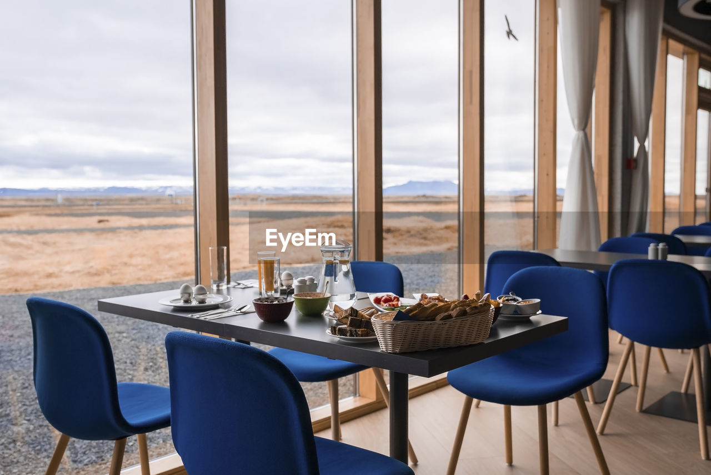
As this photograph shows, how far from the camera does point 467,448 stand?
265 cm

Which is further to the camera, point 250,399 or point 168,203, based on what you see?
point 168,203

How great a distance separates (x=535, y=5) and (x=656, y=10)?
63.7 inches

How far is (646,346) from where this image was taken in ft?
10.1

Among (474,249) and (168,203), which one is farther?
(474,249)

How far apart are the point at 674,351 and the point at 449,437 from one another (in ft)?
7.63

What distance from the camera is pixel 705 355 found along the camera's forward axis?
3.00 m

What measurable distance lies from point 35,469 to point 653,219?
22.6 ft

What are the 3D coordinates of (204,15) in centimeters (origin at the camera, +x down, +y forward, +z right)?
(-95, 255, -65)

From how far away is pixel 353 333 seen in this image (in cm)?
141

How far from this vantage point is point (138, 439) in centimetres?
185

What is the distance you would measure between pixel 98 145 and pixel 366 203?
1402 millimetres

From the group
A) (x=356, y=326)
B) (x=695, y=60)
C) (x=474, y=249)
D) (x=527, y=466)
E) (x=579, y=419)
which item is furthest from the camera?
(x=695, y=60)

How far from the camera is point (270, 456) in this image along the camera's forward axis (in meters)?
1.07

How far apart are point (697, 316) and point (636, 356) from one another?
173 cm

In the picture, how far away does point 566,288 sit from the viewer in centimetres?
217

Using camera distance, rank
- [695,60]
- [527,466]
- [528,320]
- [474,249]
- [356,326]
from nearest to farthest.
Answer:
1. [356,326]
2. [528,320]
3. [527,466]
4. [474,249]
5. [695,60]

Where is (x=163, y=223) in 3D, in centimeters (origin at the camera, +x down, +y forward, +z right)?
(-6, 261, -84)

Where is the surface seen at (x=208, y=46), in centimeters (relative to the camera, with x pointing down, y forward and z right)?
(-81, 255, -63)

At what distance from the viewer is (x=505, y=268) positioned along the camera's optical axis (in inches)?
111

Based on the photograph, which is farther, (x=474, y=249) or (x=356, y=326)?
(x=474, y=249)

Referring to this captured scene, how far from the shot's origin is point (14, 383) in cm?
216

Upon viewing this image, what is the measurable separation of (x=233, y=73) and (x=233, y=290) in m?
1.13
